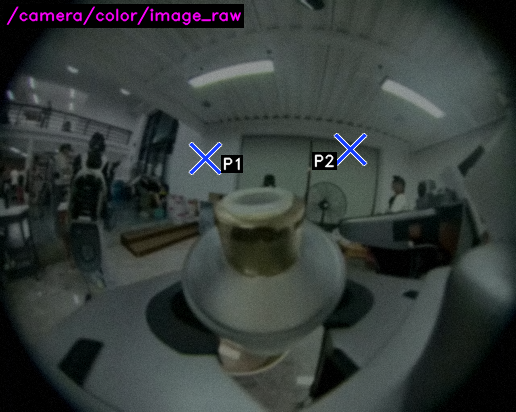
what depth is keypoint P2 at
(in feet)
7.4 feet
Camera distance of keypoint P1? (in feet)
9.8 feet
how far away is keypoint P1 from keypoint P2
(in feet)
11.8 feet
